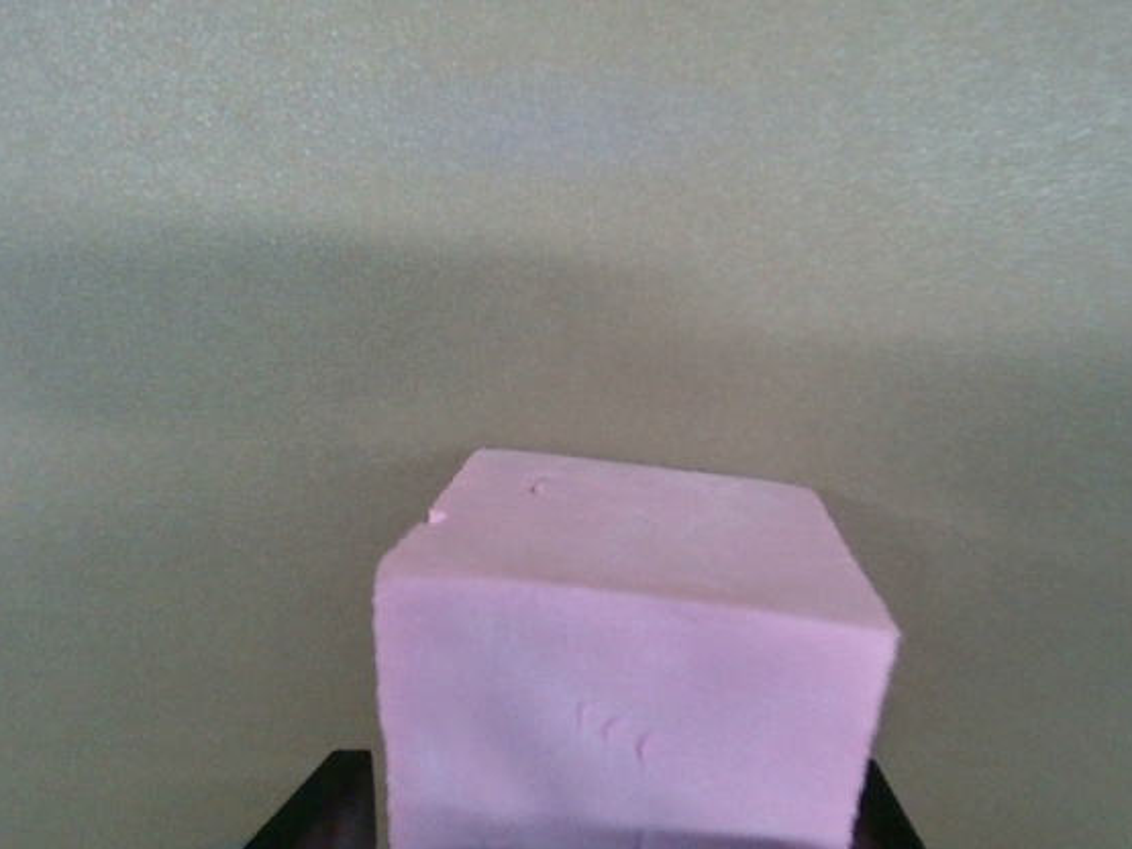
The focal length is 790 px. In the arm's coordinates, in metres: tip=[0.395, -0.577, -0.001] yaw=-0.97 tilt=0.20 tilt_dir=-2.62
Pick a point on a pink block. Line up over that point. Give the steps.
Pink block: pixel (629, 715)
Going straight down, the gripper lands at: (607, 780)
Offset right in the picture ≈ 0.008 m
Offset up in the picture ≈ 0.051 m
Picture right, in the arm's axes = (cos(yaw), sin(yaw)) = (cos(-0.97), sin(-0.97)) = (0.565, -0.825)
Picture up, in the arm's axes = (-sin(yaw), cos(yaw)) = (0.825, 0.565)
Move = offset right * picture right + offset up * picture up = 0.008 * (0.565, -0.825) + 0.051 * (0.825, 0.565) = (0.047, 0.022) m
Target = tip + move = (0.395, -0.577) + (0.047, 0.022) = (0.442, -0.555) m
Length of the move = sqrt(0.047^2 + 0.022^2) = 0.052 m
Already lined up (within 0.02 m)? 0.052 >= 0.02, so no
